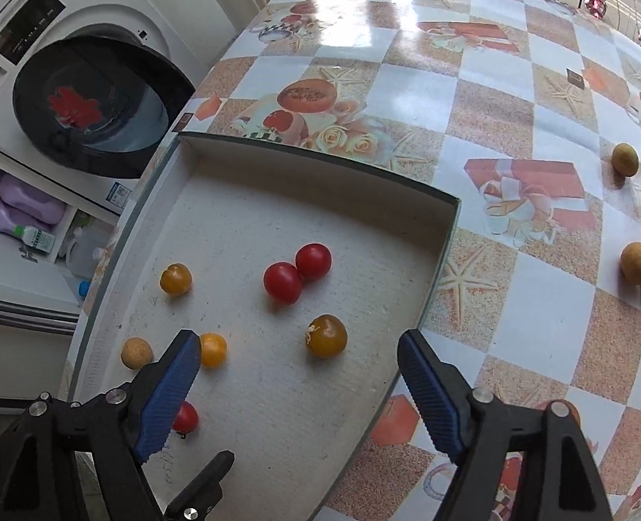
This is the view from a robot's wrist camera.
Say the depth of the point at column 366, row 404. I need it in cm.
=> 15.3
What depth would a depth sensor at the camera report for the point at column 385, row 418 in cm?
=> 15.1
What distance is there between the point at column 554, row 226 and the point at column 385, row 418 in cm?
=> 15.7
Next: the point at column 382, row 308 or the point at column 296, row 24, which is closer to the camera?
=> point at column 382, row 308
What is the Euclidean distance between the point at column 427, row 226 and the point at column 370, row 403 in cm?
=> 10.5
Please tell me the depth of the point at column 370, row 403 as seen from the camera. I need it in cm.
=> 15.3
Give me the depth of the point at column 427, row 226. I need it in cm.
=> 16.7
